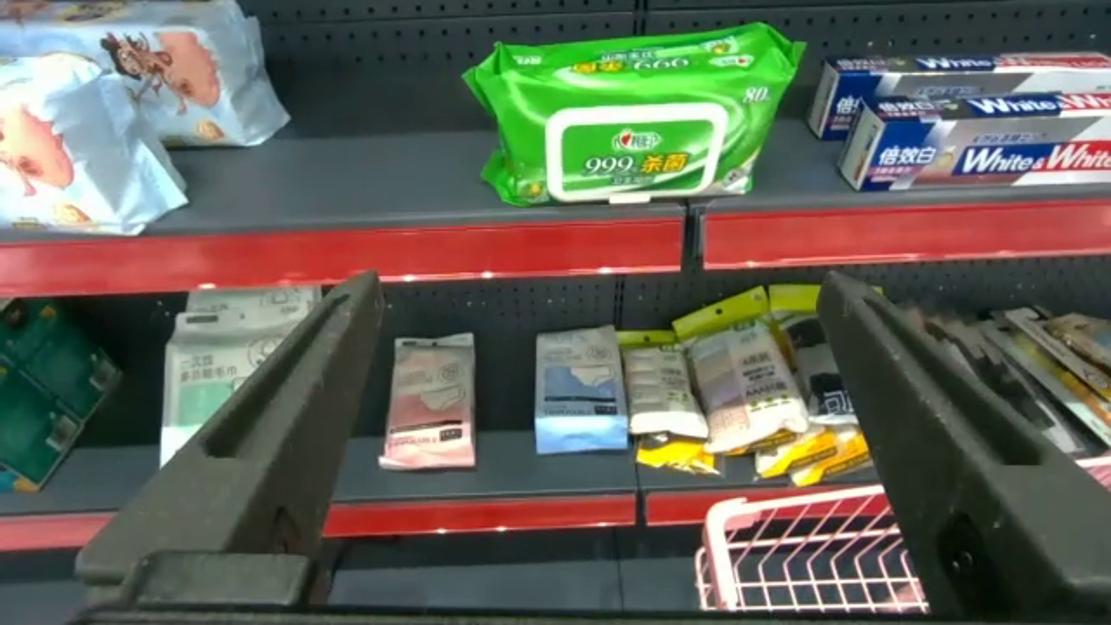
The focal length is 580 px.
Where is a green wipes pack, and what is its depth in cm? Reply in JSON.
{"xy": [634, 115], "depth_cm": 33.8}
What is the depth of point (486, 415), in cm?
77.0
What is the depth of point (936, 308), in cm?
84.3
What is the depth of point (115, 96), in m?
0.368
